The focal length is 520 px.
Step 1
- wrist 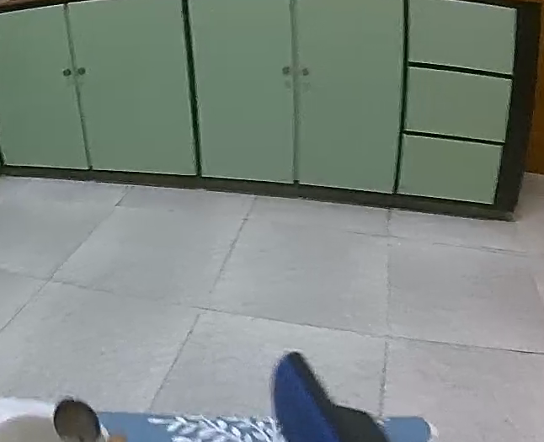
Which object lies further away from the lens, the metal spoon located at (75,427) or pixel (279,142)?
pixel (279,142)
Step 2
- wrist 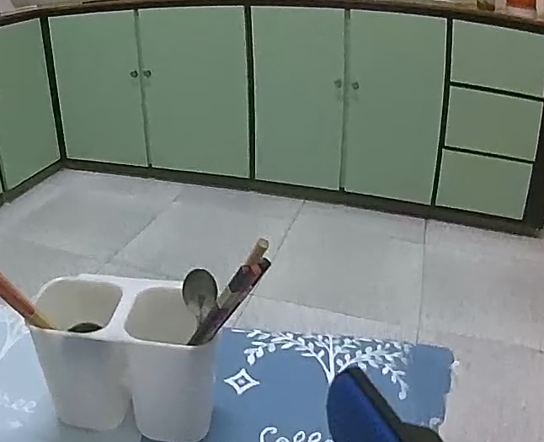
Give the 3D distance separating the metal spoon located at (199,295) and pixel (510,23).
1.64 metres
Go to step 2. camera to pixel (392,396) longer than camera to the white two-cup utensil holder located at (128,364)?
yep
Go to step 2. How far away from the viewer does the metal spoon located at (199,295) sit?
0.41 metres
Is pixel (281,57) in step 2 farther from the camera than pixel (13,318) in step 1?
yep
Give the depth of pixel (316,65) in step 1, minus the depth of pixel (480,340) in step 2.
0.32 metres
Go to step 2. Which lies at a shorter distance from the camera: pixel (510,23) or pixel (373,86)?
pixel (510,23)
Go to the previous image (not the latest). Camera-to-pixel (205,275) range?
1.49 metres
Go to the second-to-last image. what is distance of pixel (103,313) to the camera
1.33 metres
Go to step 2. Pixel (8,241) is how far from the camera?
1.71 metres
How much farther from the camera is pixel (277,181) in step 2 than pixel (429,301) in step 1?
0.68 metres
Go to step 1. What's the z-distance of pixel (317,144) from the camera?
1.81 metres
